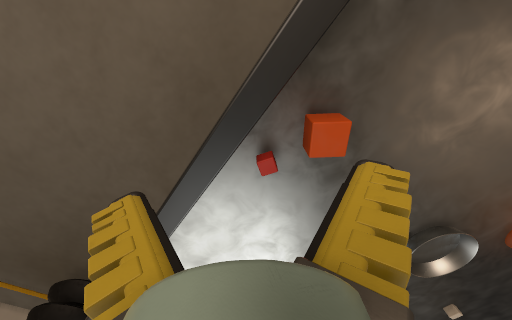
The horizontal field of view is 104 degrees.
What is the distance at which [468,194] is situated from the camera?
1.417 feet

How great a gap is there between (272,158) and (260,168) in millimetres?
28

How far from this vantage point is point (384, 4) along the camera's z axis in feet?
0.893

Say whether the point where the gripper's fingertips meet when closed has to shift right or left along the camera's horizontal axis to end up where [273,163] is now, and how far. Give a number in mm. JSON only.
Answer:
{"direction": "right", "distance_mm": 34}

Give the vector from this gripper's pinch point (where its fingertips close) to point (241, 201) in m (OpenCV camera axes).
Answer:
(-0.028, 0.067, 0.310)

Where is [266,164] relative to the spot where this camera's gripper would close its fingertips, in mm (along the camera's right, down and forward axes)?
(22, -14, 234)

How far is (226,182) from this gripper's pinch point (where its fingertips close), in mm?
293

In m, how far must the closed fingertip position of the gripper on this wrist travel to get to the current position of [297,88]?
0.256

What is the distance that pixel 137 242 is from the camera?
7.5 centimetres

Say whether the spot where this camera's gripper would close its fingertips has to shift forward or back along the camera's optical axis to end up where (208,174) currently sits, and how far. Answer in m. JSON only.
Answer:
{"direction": "forward", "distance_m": 0.230}

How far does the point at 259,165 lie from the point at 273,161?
0.026 meters

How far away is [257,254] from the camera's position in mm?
508

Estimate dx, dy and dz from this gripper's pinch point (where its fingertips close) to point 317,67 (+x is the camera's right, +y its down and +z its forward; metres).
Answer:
(0.098, -0.164, 0.191)

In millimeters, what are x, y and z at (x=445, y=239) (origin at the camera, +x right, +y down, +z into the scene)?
(465, 195, 491)

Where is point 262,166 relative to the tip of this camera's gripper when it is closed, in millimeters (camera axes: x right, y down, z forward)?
(15, -10, 236)

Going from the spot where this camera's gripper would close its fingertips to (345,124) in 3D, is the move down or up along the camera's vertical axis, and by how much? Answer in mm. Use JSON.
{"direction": "up", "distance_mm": 75}

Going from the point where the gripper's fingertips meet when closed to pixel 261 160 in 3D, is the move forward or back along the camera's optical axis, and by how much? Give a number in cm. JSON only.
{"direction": "forward", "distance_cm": 23.3}

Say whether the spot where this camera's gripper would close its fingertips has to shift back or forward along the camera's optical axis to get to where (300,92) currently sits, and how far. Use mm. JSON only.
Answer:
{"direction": "forward", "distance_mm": 208}

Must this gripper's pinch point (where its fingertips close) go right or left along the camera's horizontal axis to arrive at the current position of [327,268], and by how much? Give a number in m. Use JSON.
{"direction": "right", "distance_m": 0.023}

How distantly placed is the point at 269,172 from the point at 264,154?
34 millimetres
